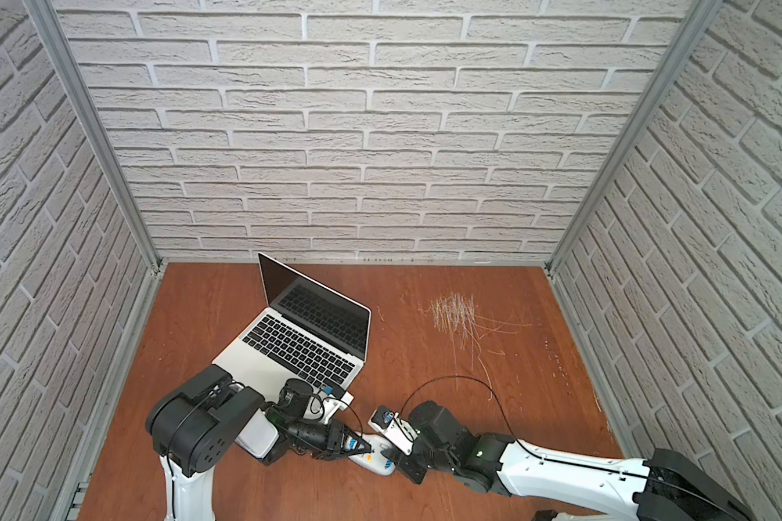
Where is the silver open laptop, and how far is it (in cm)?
(309, 330), 106.7 cm
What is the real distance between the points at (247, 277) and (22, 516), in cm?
71.1
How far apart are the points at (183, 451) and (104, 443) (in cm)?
52.4
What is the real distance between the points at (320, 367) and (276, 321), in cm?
18.0
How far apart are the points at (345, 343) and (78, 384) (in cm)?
60.4
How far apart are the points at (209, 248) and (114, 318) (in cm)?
32.6
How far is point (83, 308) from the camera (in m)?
0.924
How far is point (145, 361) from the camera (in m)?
1.030
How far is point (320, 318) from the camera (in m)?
1.090
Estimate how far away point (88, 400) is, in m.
0.959
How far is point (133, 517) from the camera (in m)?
0.802
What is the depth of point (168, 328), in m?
1.088
